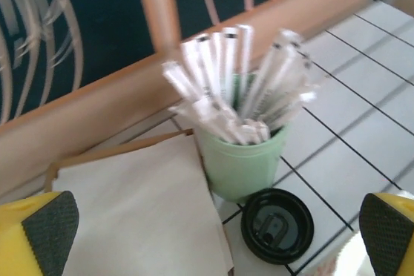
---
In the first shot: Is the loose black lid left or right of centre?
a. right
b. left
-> a
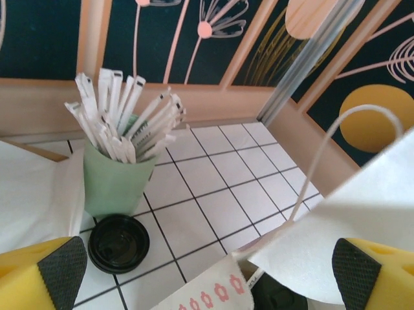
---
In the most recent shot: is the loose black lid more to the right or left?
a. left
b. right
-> a
